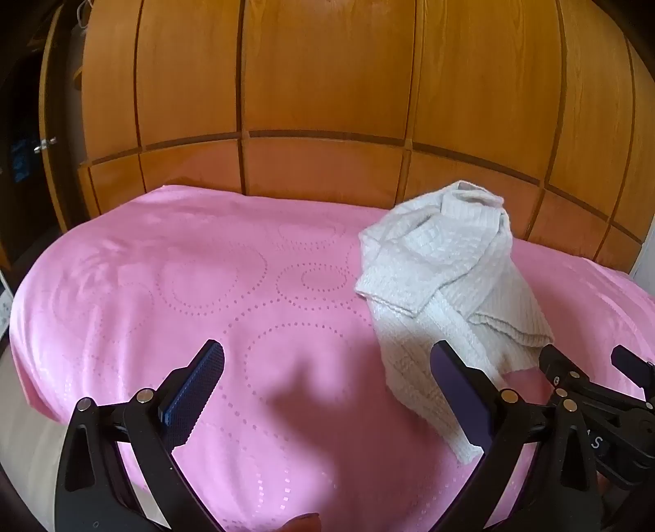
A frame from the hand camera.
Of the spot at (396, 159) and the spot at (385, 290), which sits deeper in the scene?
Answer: spot at (396, 159)
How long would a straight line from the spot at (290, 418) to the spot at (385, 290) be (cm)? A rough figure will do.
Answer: 15
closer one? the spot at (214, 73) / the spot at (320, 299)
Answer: spot at (320, 299)
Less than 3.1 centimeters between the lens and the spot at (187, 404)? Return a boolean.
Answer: False
